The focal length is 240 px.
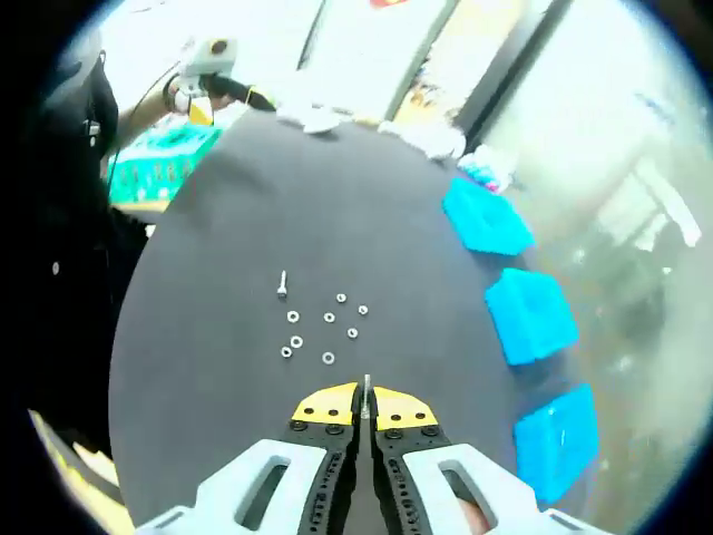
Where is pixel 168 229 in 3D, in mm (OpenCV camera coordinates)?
(-216, -51, 185)

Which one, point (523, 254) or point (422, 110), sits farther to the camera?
point (422, 110)

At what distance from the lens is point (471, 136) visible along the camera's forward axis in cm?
66.8

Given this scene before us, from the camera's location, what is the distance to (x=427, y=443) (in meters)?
0.061

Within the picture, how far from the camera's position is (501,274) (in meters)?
0.348

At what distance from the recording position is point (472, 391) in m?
0.208

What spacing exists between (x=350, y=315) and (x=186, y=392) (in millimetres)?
158

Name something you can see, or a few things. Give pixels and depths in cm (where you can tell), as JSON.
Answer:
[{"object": "loose screw", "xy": [283, 284], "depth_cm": 20.0}, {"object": "small screw", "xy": [367, 392]}, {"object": "dark table", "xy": [223, 223], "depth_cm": 21.6}]

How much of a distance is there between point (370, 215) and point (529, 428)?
0.331 metres

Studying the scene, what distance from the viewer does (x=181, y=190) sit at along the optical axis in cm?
21.7

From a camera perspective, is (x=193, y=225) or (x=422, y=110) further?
(x=422, y=110)

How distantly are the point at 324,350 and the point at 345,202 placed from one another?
197 millimetres

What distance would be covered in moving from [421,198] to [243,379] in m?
0.362

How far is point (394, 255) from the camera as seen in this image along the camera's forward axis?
278 mm

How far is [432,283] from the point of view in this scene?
0.275 meters

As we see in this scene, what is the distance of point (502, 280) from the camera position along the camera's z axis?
267mm

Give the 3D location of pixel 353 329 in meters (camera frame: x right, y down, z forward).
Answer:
(-0.012, 0.047, 0.204)

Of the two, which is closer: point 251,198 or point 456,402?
point 456,402
